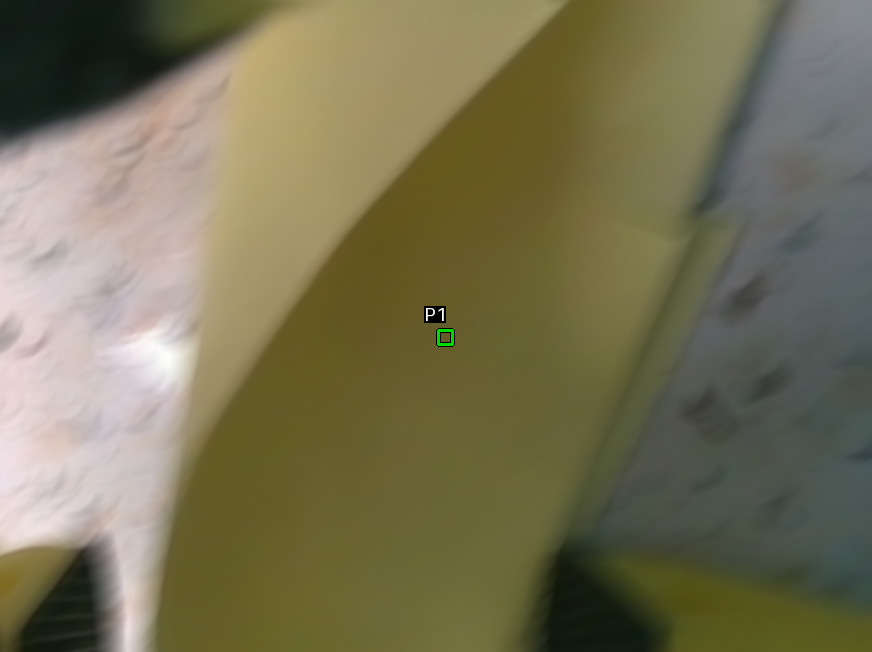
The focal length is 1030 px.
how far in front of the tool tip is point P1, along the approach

0.9 cm

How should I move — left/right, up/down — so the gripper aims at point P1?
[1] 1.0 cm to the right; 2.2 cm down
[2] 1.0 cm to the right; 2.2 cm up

2

